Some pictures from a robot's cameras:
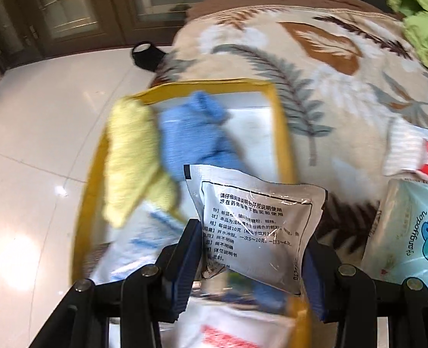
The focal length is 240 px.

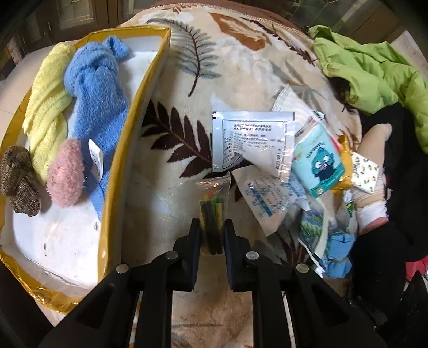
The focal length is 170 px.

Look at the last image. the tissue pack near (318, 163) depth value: 0.146 metres.
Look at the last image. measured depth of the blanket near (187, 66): 0.172 metres.
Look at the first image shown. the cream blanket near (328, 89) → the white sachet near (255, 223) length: 0.252 metres.
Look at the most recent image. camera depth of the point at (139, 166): 0.137 metres.
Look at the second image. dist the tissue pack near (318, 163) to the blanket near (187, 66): 0.193 metres.
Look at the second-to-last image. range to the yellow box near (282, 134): 0.200 metres.
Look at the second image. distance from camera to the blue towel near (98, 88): 0.098 metres.
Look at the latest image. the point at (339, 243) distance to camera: 0.156 metres.
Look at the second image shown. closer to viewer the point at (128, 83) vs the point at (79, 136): The point at (79, 136).
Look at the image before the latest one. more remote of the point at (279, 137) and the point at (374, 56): The point at (374, 56).
